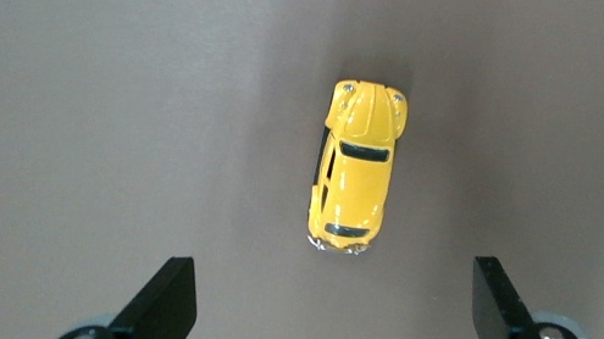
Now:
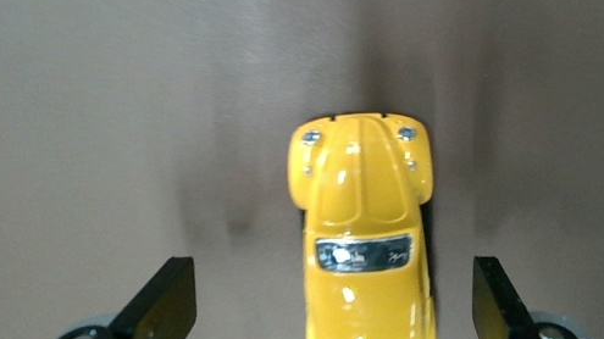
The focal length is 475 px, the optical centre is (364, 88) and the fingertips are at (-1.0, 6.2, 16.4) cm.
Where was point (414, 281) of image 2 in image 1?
[386, 173]
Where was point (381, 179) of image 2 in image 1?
[381, 118]
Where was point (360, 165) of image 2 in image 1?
[372, 109]
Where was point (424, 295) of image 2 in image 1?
[386, 184]
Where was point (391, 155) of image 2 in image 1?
[389, 108]
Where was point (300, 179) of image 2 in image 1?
[337, 109]
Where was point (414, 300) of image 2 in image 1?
[382, 187]
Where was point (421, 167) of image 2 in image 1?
[401, 118]
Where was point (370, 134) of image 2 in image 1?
[379, 94]
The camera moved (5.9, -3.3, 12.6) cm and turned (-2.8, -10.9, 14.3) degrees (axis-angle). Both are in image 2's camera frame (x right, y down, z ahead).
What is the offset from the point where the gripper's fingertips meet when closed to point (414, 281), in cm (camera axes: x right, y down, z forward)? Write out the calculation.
Match in image 1: (386, 173)
Lens distortion: small
With the camera's turn undone = (386, 173) rotated by (2.8, 10.9, -14.3) degrees = (495, 132)
Disparity in y = 132 − 281 = -149 px
Pixels from centre = 132 − 88 = 44 px
Depth = (focal length × move down − pixels from centre × move ahead) ÷ disparity = (475 × (-3.3) − 44 × 12.6) ÷ (-149) = (-1567.5 − 554.4) ÷ (-149) = -2121.9 ÷ (-149) = 14.2 cm
Right of the camera = (x − centre x) × depth ÷ focal length = (414 − 364) × 14.2 ÷ 475 = 1.5 cm
Down from the camera = (y − centre y) × depth ÷ focal length = (281 − 88) × 14.2 ÷ 475 = 5.8 cm
From the fingertips = (right, down, depth) − fingertips = (1.5, 5.8, 14.2) − (-1.0, 6.2, 16.4) = (2.5, -0.4, -2.2) cm
Would closing now pinch that exact spot? maybe
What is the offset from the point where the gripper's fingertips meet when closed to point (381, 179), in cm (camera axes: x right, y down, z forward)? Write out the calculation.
Match in image 1: (381, 118)
Lens distortion: small
With the camera's turn undone = (381, 118) rotated by (2.8, 10.9, -14.3) degrees = (476, 79)
Disparity in y = 79 − 179 = -100 px
Pixels from centre = 79 − 88 = -9 px
Depth = (focal length × move down − pixels from centre × move ahead) ÷ disparity = (475 × (-3.3) − (-9) × 12.6) ÷ (-100) = (-1567.5 − (-113.4)) ÷ (-100) = -1454.1 ÷ (-100) = 14.5 cm
Right of the camera = (x − centre x) × depth ÷ focal length = (381 − 364) × 14.5 ÷ 475 = 0.5 cm
Down from the camera = (y − centre y) × depth ÷ focal length = (179 − 88) × 14.5 ÷ 475 = 2.8 cm
From the fingertips = (right, down, depth) − fingertips = (0.5, 2.8, 14.5) − (-1.0, 6.2, 16.4) = (1.5, -3.4, -1.9) cm
Would closing now pinch that exact spot? no
